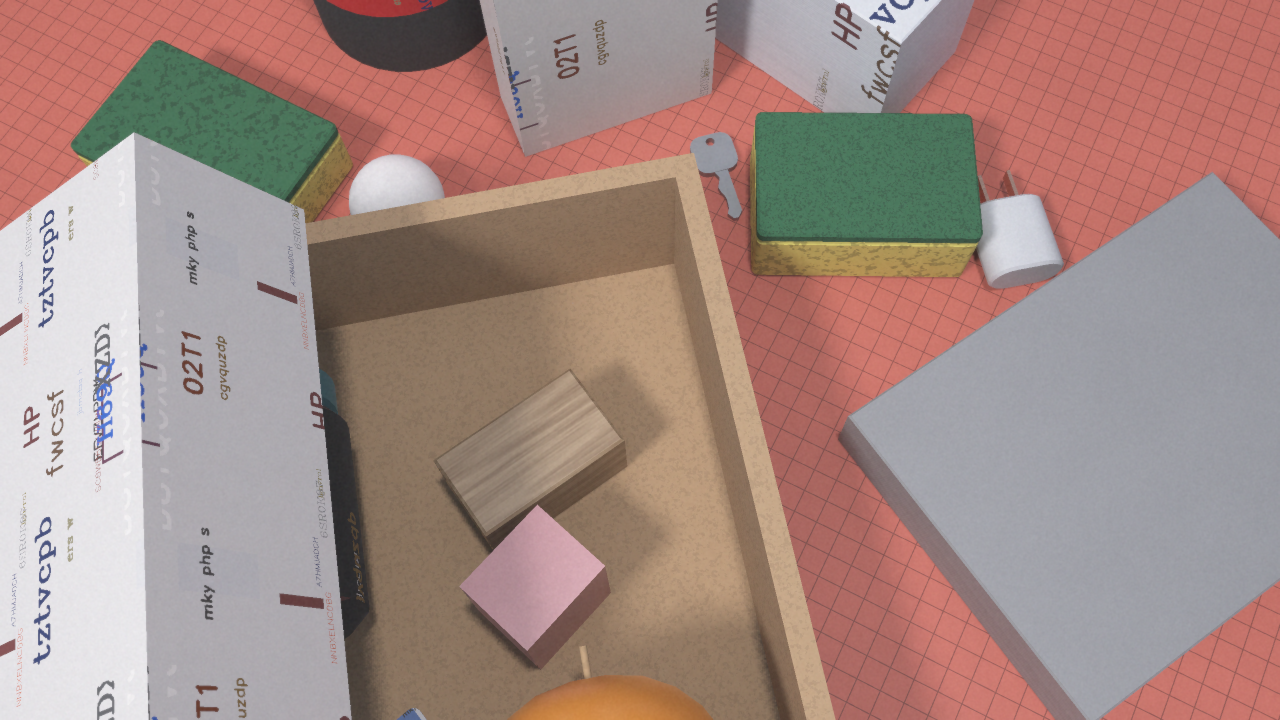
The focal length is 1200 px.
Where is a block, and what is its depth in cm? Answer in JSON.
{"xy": [534, 458], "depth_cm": 44.3}
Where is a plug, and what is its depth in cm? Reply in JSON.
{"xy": [1016, 239], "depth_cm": 49.4}
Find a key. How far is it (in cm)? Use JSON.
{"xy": [718, 166], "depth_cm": 52.8}
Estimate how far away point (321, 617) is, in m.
0.32
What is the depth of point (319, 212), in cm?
52.7
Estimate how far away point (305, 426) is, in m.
0.34
